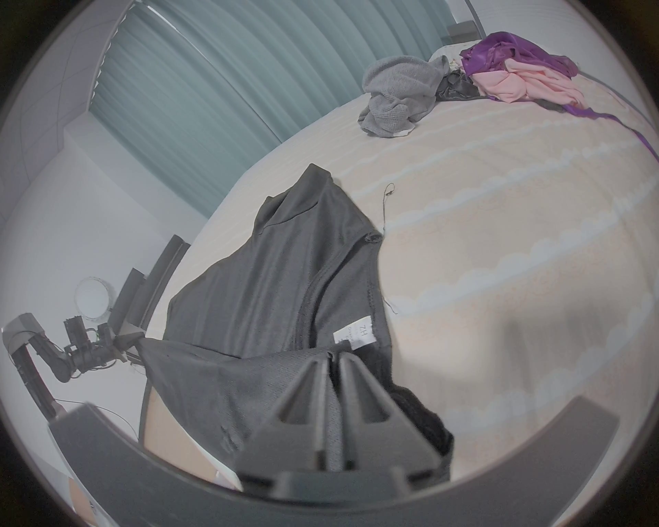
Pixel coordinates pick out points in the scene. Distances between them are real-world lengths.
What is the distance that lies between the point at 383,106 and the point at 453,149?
0.152m

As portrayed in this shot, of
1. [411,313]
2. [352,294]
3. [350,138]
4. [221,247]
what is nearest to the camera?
[411,313]

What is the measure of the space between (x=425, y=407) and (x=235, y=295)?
0.826ft

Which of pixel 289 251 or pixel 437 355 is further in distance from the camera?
pixel 289 251

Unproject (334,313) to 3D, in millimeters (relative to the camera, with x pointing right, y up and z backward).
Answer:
(4, -39, -135)

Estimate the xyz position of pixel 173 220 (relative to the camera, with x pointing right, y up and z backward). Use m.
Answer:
(-2.025, 0.573, -1.823)

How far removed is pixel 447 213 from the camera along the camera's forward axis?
0.427ft

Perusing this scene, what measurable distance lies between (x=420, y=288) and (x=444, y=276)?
1.9cm

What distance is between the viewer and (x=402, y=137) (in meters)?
0.237

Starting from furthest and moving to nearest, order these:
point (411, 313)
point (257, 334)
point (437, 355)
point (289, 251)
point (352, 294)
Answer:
point (289, 251), point (257, 334), point (352, 294), point (411, 313), point (437, 355)

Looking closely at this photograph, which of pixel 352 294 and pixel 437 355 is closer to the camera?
pixel 437 355

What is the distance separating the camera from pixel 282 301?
0.173m

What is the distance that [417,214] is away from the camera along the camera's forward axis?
147 millimetres

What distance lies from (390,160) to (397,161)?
0.045 ft

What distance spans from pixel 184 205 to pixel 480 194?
2.865 metres

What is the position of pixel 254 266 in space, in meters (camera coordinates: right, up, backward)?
(-0.105, -0.004, -0.239)

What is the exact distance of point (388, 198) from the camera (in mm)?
179

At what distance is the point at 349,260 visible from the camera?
158 millimetres

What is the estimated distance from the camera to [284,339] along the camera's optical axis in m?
0.144

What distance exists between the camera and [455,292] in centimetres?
9.9

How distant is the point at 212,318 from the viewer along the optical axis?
246 mm

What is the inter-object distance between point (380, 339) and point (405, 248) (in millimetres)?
74

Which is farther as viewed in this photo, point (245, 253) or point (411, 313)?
point (245, 253)
